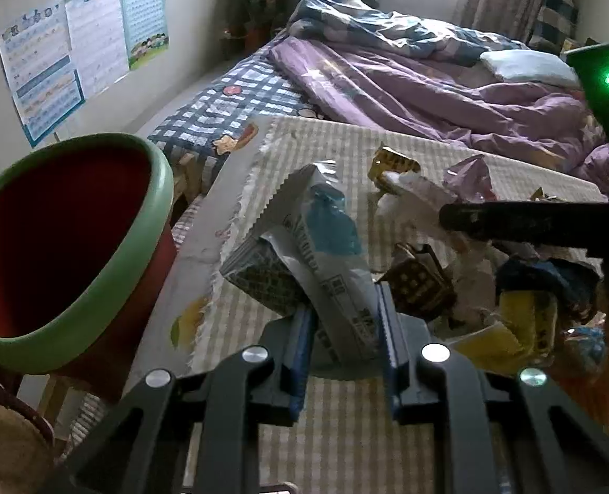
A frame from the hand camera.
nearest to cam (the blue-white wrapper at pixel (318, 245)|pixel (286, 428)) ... The blue-white wrapper at pixel (318, 245)
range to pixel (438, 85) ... 106 cm
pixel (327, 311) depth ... 11 cm
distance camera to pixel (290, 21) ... 143 cm
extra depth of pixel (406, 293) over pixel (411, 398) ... 14 cm
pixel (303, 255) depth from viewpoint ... 11 cm
